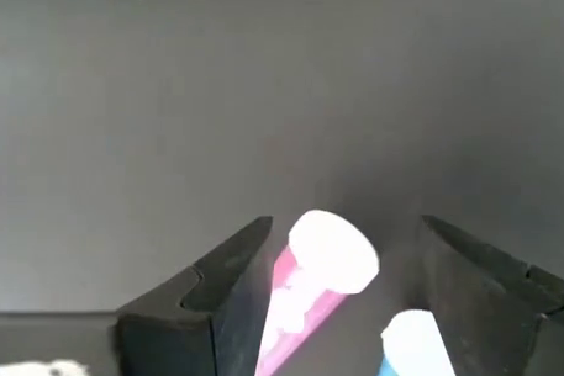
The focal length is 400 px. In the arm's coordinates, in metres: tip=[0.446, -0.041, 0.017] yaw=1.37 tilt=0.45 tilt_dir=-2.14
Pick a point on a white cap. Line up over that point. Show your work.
White cap: pixel (332, 250)
Where the gripper would land: (343, 230)
Offset right in the picture ~ 0.001 m
Offset up in the picture ~ -0.001 m
Picture right, in the arm's axes = (cos(yaw), sin(yaw)) = (cos(1.37), sin(1.37)) = (0.199, 0.980)
Picture up, in the arm's axes = (-sin(yaw), cos(yaw)) = (-0.980, 0.199)
Move = offset right * picture right + offset up * picture up = 0.001 * (0.199, 0.980) + (-0.001) * (-0.980, 0.199) = (0.001, 0.001) m
New position = tip + move = (0.446, -0.041) + (0.001, 0.001) = (0.447, -0.040) m
Length of the move = sqrt(0.001**2 + 0.001**2) = 0.001 m
Already lined up (within 0.02 m)? 0.001 < 0.02, so yes
